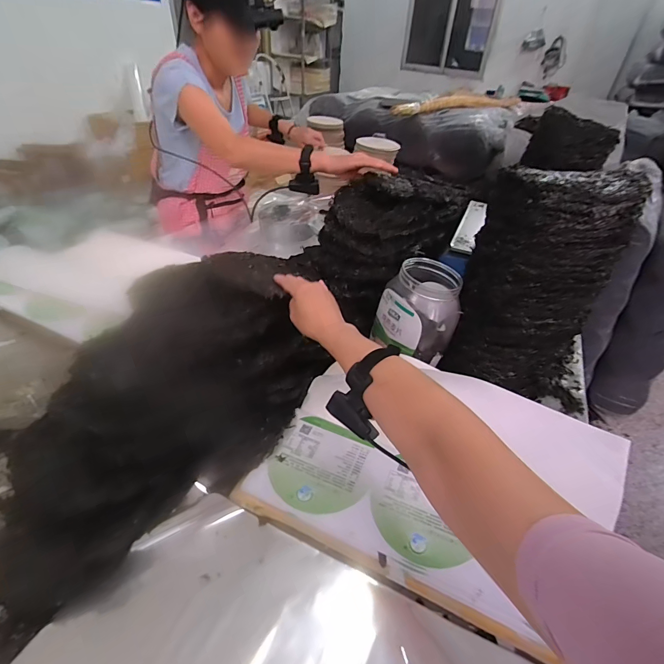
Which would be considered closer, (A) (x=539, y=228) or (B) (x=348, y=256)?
(A) (x=539, y=228)

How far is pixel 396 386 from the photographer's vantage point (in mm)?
376

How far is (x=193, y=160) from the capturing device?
1.11m

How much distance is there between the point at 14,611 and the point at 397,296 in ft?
2.05

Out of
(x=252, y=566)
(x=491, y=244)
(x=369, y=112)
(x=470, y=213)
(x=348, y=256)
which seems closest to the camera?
(x=252, y=566)

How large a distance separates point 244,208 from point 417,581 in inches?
45.36

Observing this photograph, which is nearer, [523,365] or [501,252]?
[501,252]

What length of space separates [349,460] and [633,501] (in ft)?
4.38

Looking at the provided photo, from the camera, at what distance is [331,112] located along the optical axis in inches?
62.03

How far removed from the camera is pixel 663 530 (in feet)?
3.83

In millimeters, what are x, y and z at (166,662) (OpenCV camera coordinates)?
(-168, 337, 371)

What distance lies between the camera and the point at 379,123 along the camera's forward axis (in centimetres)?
146.4

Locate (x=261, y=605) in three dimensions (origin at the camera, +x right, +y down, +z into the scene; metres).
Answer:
(-0.082, 0.321, 0.422)

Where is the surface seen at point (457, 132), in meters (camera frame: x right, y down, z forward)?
(0.480, -0.756, 1.391)

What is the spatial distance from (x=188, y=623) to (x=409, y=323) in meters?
0.49

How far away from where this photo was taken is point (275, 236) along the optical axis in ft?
3.73

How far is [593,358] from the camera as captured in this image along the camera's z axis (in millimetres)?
1396

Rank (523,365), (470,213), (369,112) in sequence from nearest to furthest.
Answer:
(523,365) < (470,213) < (369,112)

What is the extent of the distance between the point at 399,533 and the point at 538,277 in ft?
1.33

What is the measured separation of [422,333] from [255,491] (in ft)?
1.17

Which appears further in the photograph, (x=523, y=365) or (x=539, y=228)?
(x=523, y=365)

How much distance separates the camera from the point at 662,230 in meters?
1.13

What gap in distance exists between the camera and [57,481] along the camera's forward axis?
44.9 centimetres
